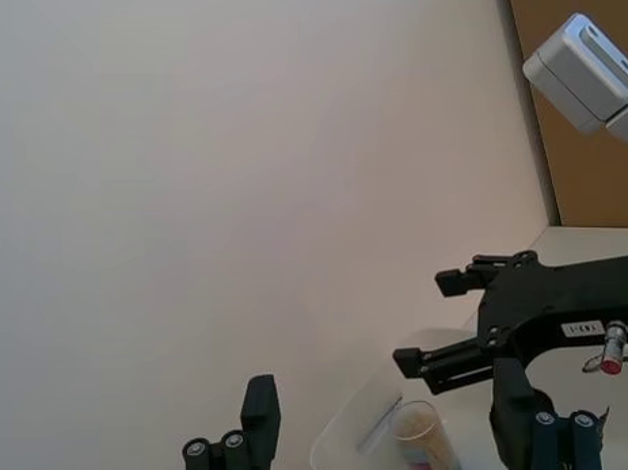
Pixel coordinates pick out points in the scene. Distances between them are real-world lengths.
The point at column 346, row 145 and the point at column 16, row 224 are 12.8 inches apart.
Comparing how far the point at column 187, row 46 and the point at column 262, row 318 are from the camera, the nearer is the point at column 187, row 46.
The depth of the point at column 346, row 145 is 23.0 inches.
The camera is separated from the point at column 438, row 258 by 27.5 inches.
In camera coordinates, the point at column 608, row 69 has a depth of 8.1 inches.
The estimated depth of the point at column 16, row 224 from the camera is 15.3 inches.
